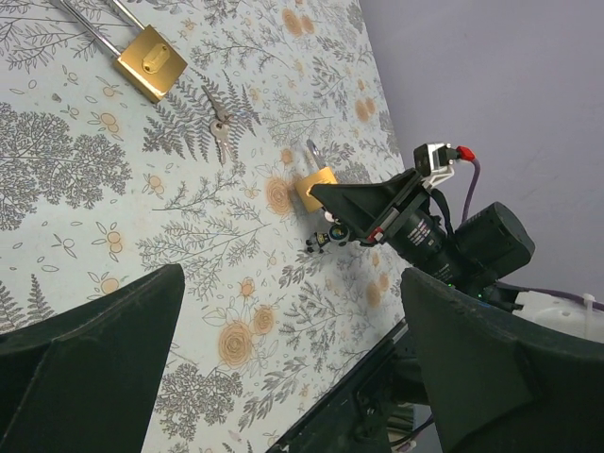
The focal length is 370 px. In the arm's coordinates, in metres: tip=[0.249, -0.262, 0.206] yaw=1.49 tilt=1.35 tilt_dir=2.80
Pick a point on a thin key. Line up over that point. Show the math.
Thin key: pixel (223, 115)
Going straight down, the gripper lands at: (97, 312)
Error right in the picture ≈ 0.083 m
Error up in the picture ≈ 0.207 m
Picture right, in the arm's axes = (cos(yaw), sin(yaw)) = (cos(1.49), sin(1.49)) = (0.081, 0.997)
Picture up, in the arm's axes = (-sin(yaw), cos(yaw)) = (-0.997, 0.081)
Move = error right * picture right + error up * picture up = 0.083 * (0.081, 0.997) + 0.207 * (-0.997, 0.081) = (-0.200, 0.100) m
Goal = tip + move = (0.249, -0.262) + (-0.200, 0.100) = (0.049, -0.162) m
Length of the move = sqrt((-0.200)^2 + 0.100^2) = 0.224 m
Lined up before the move (within 0.02 m)? 0.224 >= 0.02, so no
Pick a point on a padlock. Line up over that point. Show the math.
Padlock: pixel (324, 176)
Going straight down, the gripper lands at: (97, 312)
Error right in the picture ≈ 0.214 m
Error up in the picture ≈ 0.179 m
Picture right, in the arm's axes = (cos(yaw), sin(yaw)) = (cos(1.49), sin(1.49)) = (0.081, 0.997)
Picture up, in the arm's axes = (-sin(yaw), cos(yaw)) = (-0.997, 0.081)
Move = error right * picture right + error up * picture up = 0.214 * (0.081, 0.997) + 0.179 * (-0.997, 0.081) = (-0.161, 0.228) m
Goal = tip + move = (0.249, -0.262) + (-0.161, 0.228) = (0.088, -0.034) m
Length of the move = sqrt((-0.161)^2 + 0.228^2) = 0.279 m
Lined up before the move (within 0.02 m)? 0.279 >= 0.02, so no
